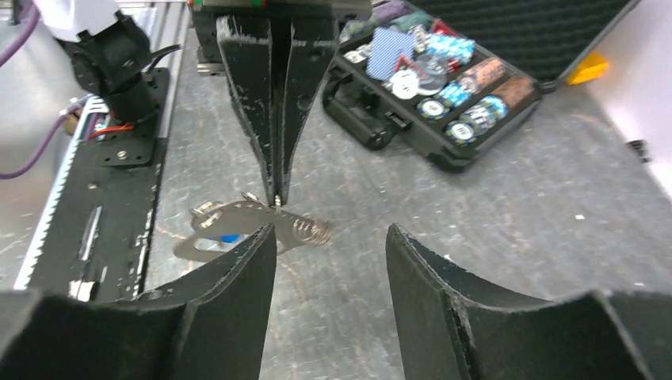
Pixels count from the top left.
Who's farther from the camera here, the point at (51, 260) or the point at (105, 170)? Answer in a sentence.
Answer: I'd go with the point at (105, 170).
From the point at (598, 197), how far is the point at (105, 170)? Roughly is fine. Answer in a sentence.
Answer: My estimate is 68 cm.
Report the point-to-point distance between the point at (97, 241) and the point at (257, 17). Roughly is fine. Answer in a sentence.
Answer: I'd say 38 cm.
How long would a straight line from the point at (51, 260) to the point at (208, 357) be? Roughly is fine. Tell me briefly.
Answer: Close to 43 cm.
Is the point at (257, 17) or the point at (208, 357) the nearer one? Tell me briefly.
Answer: Should be the point at (208, 357).
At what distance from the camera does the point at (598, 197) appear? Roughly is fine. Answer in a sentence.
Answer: I'd estimate 48 cm.
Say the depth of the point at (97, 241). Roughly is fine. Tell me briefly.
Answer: Maybe 40 cm.
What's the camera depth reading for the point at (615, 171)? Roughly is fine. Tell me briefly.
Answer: About 50 cm from the camera.
